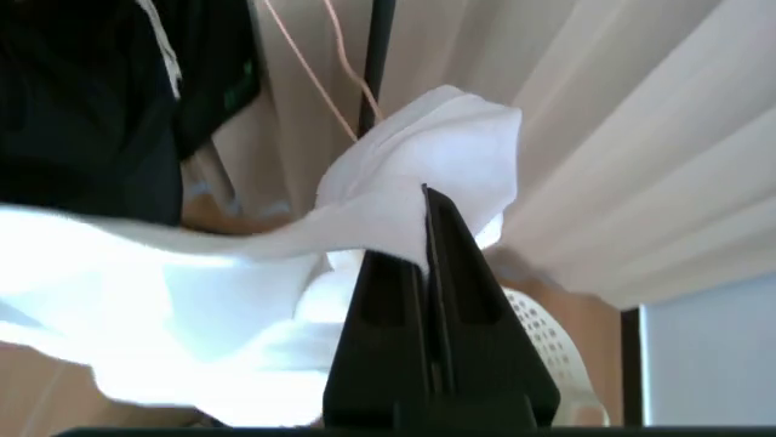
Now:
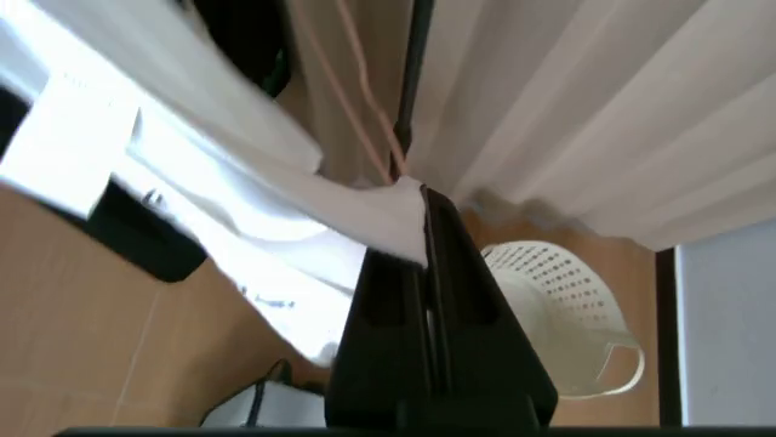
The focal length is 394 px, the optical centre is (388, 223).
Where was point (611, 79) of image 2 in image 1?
[582, 121]
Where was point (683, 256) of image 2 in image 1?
[648, 316]
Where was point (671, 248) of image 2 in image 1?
[636, 308]
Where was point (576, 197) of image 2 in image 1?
[544, 247]
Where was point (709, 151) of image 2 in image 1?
[675, 206]
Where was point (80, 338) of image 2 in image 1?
out of view
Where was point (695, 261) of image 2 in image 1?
[660, 322]
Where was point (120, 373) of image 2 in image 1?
[24, 405]
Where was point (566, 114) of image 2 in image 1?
[537, 156]
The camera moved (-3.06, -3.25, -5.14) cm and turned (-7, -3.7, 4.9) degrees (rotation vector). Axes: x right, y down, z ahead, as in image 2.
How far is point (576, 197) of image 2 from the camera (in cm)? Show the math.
Match in image 1: (544, 247)
Lens distortion: small
Corrected for the turn = (544, 247) rotated by (7, 3.7, -4.9) degrees = (574, 184)
Parallax in y = 184 - 197 = -13 px
Pixels from centre = 184 - 223 = -39 px
Depth = (focal length * move down - pixels from centre * move ahead) / parallax = (394 * (-3.25) - (-39) * (-5.14)) / (-13) = (-1280.5 - 200.46) / (-13) = -1480.96 / (-13) = 113.9 cm
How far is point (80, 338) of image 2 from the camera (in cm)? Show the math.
Match in image 1: out of view, so can't triangulate
Estimated depth ≈ 117.6 cm
